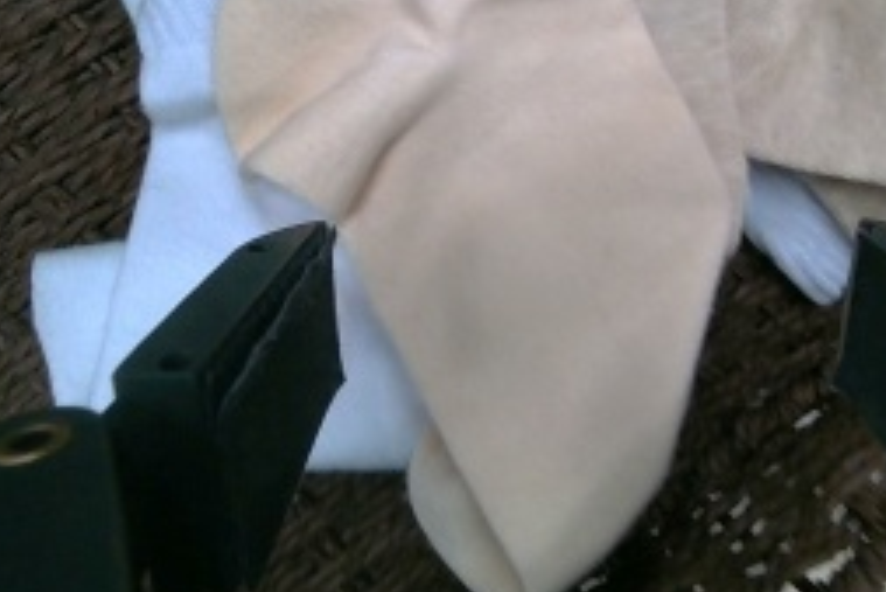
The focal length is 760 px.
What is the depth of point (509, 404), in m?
0.147
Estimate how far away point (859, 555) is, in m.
0.146
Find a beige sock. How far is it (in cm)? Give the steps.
Pixel: (450, 92)
Endpoints: (349, 241), (688, 118)
Apparent size = √((688 − 349)² + (241 − 118)²) = 361 px
Real size ≈ 7.5 cm
Distance = focal length × real size / apparent size = 760 × 7.5 / 361 = 15.8 cm
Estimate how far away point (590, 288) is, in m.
0.156
